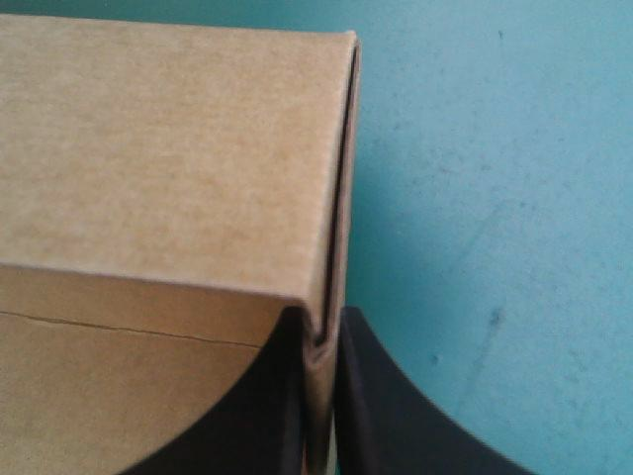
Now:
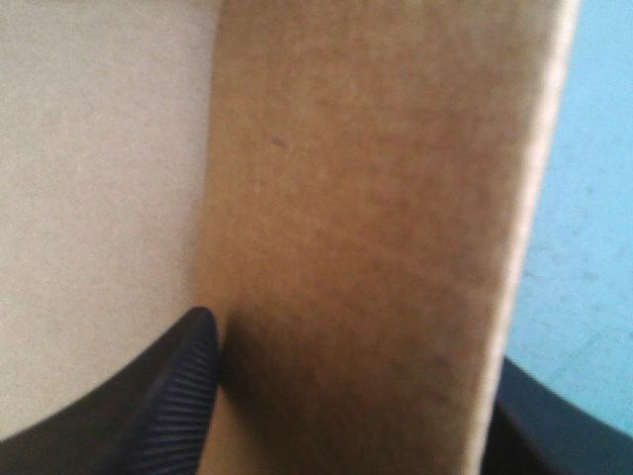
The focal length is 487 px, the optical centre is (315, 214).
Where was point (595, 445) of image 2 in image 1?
on the gripper
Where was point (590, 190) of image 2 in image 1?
[477, 113]
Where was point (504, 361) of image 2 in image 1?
on the gripper
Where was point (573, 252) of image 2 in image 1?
[472, 153]
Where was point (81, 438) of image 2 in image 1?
on the gripper
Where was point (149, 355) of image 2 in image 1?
on the gripper
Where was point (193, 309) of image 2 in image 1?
on the gripper
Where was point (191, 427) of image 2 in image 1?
on the gripper
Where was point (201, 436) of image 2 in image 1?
on the gripper
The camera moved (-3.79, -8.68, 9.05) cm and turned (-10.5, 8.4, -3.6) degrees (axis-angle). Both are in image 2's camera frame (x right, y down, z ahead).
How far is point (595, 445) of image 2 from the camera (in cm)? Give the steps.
Same point in image 1: it moves with the camera, so can't triangulate
Depth: about 6.7 cm
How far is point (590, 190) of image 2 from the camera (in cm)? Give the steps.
Same point in image 1: (477, 113)
Lens distortion: small
With the camera's turn undone = (477, 113) rotated by (10.5, -8.4, 3.6) degrees = (416, 30)
Disparity in x = 416 - 590 = -174 px
Pixels from centre = 416 - 315 = 101 px
Depth = (focal length * move right - pixels from centre * move ahead) / disparity = (487 * (-3.79) - 101 * 9.05) / (-174) = (-1845.73 - 914.05) / (-174) = -2759.78 / (-174) = 15.9 cm
